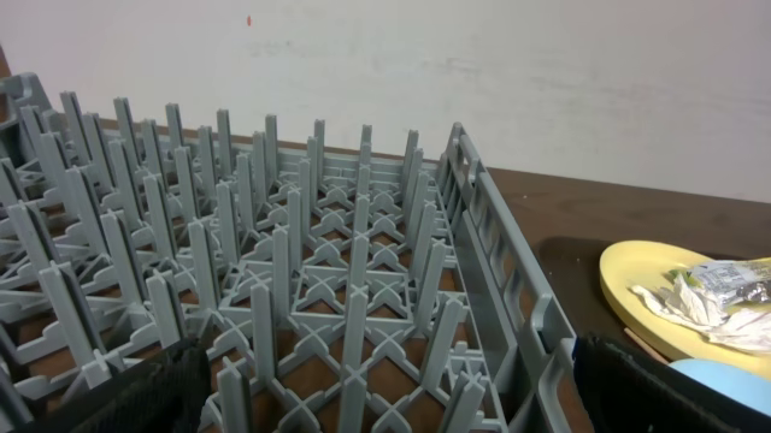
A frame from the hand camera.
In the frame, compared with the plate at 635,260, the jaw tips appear lower.
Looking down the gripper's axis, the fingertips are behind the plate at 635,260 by 0.29 m.
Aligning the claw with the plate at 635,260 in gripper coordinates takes 0.27 m right and 0.16 m down.
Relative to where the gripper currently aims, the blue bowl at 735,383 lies 0.23 m right and 0.14 m down.
